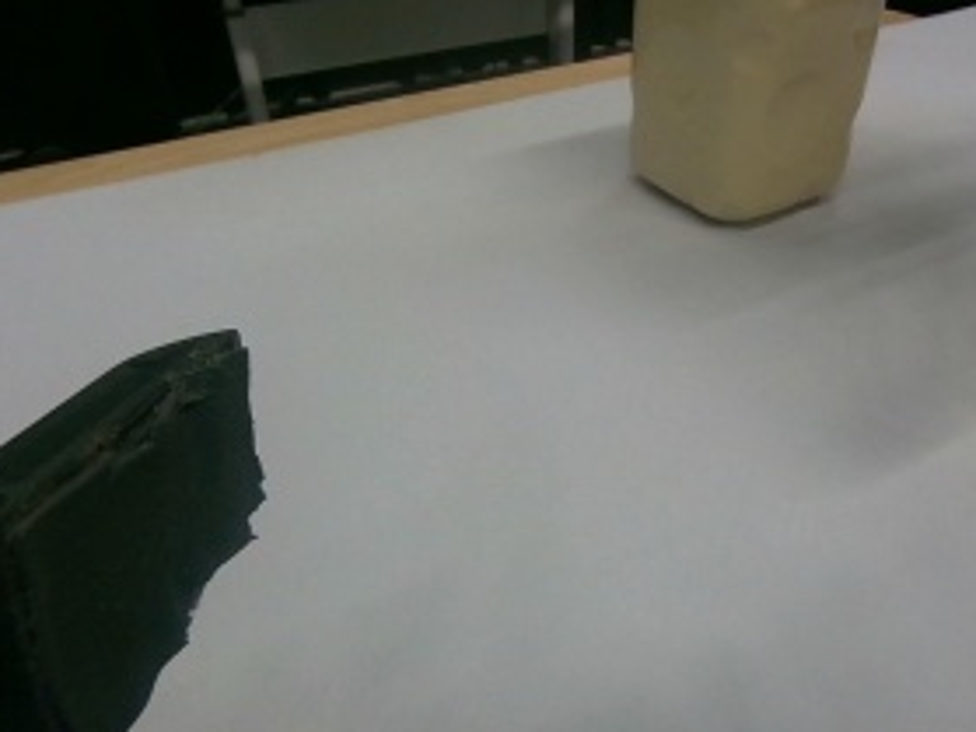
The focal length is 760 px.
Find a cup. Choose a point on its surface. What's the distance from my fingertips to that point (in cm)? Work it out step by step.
Where the fingertips would meet: at (621, 387), depth ≈ 11.4 cm
Cup: at (760, 5), depth ≈ 27.8 cm
Ahead = object depth - fingertip depth = 27.8 - 11.4 = 16.4 cm
Right of the fingertips ≈ 6.6 cm
Down from the fingertips ≈ -12.9 cm
Distance = √(ahead² + right² + down²) = √(16.4² + 6.6² + (-12.9)²) = 21.9 cm
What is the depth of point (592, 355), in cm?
27.0
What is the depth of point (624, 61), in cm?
58.9
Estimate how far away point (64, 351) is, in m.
0.273
